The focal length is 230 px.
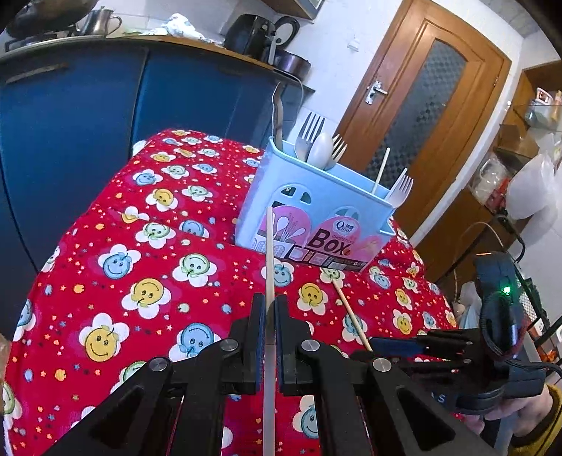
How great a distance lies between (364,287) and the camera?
27.6 cm

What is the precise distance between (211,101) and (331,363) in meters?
0.850

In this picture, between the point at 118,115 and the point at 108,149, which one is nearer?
the point at 118,115

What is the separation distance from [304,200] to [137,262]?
0.168 meters

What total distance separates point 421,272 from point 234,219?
1.306ft

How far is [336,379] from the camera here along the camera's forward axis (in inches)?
2.31

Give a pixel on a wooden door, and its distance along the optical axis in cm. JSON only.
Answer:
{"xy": [425, 99], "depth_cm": 107.8}

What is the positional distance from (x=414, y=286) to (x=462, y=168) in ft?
4.590

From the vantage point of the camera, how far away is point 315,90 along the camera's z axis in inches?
53.89

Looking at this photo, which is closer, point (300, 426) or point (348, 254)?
point (300, 426)

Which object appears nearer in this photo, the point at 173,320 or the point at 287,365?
the point at 287,365

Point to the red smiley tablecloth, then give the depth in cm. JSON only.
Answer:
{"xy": [129, 269], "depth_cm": 16.6}

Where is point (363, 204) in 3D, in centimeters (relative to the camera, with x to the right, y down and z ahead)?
(8.6, -2.5, 22.7)

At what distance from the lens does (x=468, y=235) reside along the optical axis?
3.135ft

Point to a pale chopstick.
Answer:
(270, 254)

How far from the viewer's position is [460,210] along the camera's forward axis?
42.33 inches

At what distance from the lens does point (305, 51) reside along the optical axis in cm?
124.8

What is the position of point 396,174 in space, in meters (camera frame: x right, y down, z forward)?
(0.781, -0.373, 1.386)

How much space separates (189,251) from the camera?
21.0 centimetres

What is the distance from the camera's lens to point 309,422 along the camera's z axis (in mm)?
127
